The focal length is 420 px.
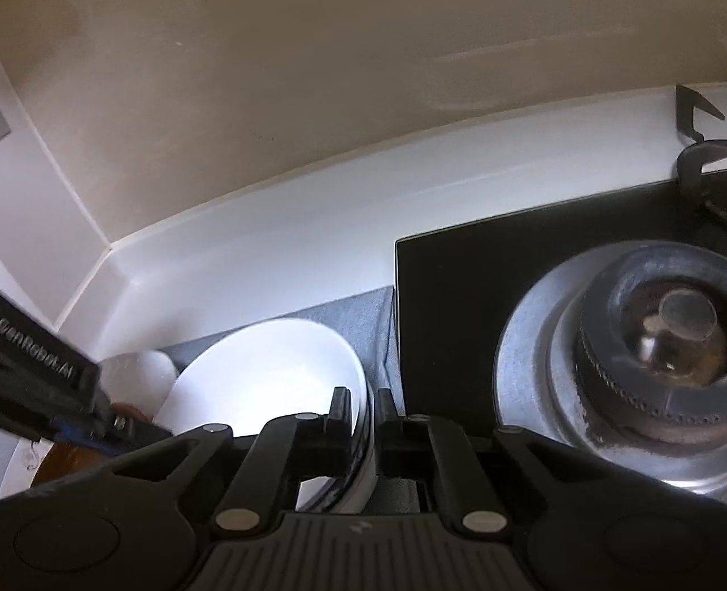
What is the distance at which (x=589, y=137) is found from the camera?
0.343 m

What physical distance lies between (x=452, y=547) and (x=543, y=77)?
1.297ft

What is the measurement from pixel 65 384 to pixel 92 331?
0.363m

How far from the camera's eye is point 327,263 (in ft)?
1.192

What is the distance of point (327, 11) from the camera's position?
30.2 cm

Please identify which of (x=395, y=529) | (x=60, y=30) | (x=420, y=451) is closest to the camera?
(x=395, y=529)

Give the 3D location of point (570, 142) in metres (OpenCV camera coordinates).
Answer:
(0.197, -0.146, 0.348)

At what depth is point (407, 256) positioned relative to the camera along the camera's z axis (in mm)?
330

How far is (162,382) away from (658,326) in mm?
300

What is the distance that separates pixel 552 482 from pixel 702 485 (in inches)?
5.59

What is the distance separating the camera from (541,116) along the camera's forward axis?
34.1 cm

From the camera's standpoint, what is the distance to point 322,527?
0.183 ft

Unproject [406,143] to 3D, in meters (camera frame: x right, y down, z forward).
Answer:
(0.040, -0.140, 0.372)

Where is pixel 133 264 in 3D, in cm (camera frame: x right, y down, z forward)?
(-29.0, -3.9, 47.5)

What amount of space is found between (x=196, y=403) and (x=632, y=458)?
20.8 centimetres

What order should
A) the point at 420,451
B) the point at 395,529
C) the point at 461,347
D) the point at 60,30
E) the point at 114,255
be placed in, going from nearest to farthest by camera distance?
1. the point at 395,529
2. the point at 420,451
3. the point at 461,347
4. the point at 60,30
5. the point at 114,255

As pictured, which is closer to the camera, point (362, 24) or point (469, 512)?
point (469, 512)

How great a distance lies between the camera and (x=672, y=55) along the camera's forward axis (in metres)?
0.287

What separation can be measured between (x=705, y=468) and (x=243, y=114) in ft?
1.433

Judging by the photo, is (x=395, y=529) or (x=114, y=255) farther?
(x=114, y=255)

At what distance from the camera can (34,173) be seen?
365 mm

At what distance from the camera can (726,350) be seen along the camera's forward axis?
146mm

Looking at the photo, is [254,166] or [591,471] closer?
[591,471]
